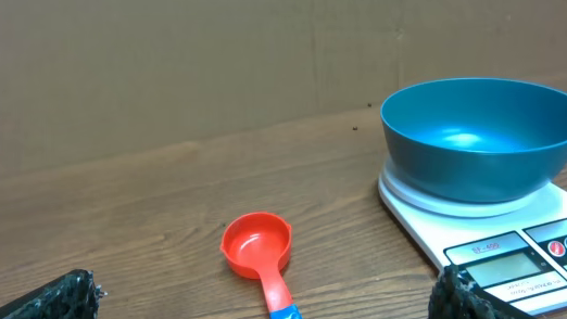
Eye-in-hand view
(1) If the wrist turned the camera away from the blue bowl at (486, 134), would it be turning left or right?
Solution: left
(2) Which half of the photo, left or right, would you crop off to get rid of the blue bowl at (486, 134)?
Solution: right
